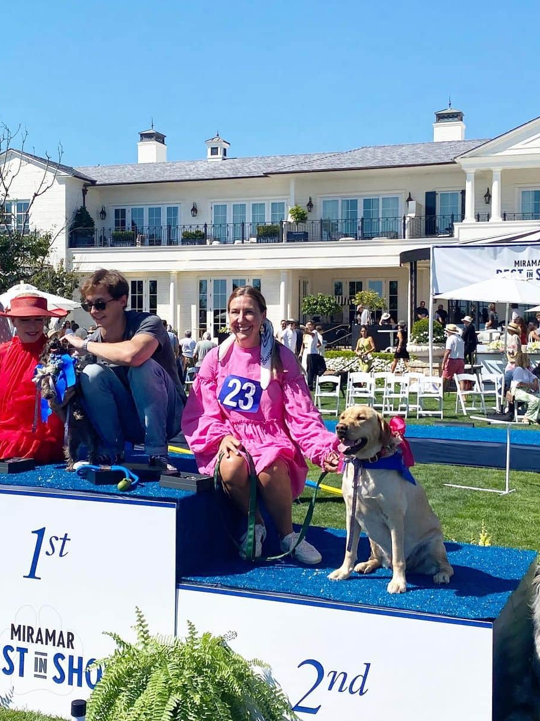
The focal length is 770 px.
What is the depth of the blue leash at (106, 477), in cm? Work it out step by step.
Opposite edges: (74, 465), (139, 482)
True span ≈ 32.6 cm
Apparent span = sqrt((139 - 74)^2 + (482 - 465)^2) = 67 px
Distance from the camera = focal length * true span / apparent span = 770 * 32.6 / 67 = 374.7 cm
